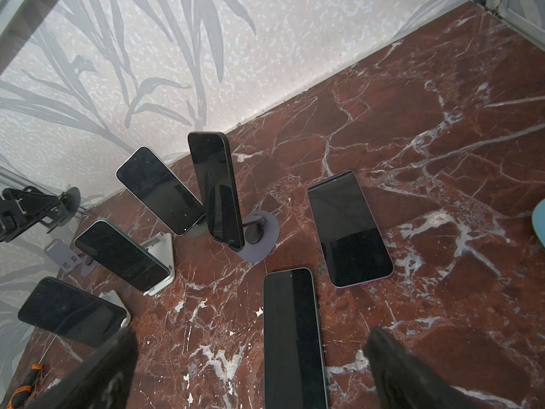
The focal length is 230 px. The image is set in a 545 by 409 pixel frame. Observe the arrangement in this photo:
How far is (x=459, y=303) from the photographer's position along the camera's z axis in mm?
237

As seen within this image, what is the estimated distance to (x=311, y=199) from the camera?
354 mm

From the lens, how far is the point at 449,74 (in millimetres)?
360

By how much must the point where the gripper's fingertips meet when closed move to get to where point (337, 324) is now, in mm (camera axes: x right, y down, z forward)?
(81, 77, 176)

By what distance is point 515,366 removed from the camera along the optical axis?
0.673 feet

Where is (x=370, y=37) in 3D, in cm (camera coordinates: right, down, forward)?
(18.8, -30.5, 47.4)

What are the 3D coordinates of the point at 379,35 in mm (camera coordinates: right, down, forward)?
(205, -306, 474)

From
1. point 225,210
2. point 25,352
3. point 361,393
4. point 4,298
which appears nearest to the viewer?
point 361,393

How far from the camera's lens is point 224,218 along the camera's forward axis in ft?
1.00

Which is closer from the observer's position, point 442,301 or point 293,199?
point 442,301

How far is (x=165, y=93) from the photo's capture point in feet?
1.69

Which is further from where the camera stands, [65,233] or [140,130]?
[65,233]

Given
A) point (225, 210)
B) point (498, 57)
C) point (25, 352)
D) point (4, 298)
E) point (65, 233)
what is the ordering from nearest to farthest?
1. point (225, 210)
2. point (498, 57)
3. point (25, 352)
4. point (4, 298)
5. point (65, 233)

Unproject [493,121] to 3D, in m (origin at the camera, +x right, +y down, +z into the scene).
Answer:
(0.260, -0.092, 0.303)

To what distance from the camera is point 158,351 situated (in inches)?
13.96

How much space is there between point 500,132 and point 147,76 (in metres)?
0.60

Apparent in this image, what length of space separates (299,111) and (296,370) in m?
0.41

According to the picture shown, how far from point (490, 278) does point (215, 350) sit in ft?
1.05

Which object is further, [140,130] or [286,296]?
[140,130]

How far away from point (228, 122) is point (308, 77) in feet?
0.70

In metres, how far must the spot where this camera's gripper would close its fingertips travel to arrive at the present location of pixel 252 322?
0.24

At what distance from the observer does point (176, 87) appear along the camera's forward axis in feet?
1.66

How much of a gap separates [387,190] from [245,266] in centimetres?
22.5

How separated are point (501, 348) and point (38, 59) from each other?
811 millimetres

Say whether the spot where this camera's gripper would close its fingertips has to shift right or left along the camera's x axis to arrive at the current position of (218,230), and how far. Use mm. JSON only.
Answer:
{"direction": "left", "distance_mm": 71}

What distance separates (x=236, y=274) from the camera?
0.36 meters

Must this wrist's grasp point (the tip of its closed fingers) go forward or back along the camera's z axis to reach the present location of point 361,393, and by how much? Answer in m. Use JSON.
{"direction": "forward", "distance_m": 0.139}
